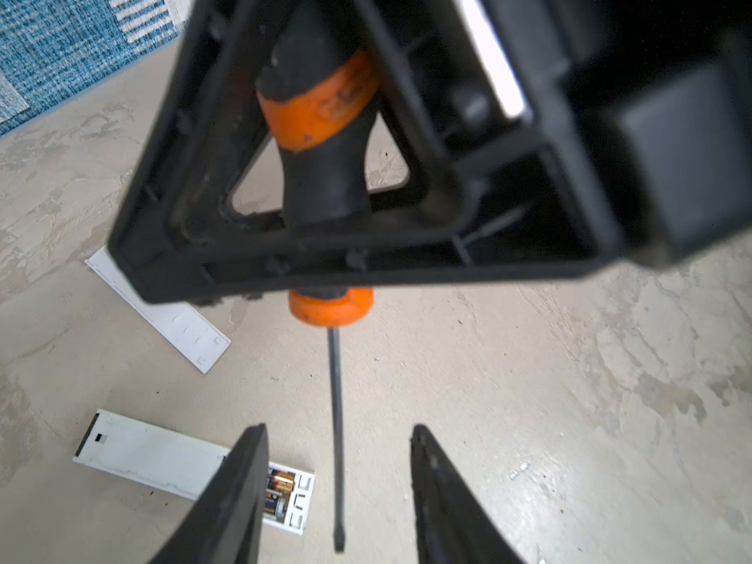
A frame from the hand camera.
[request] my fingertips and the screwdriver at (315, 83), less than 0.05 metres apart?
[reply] No
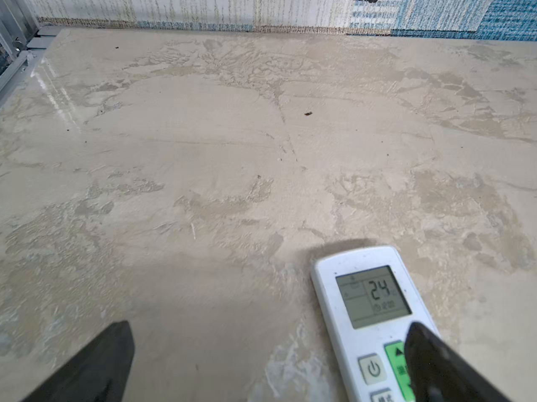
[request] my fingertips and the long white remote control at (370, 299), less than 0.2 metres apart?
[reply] Yes
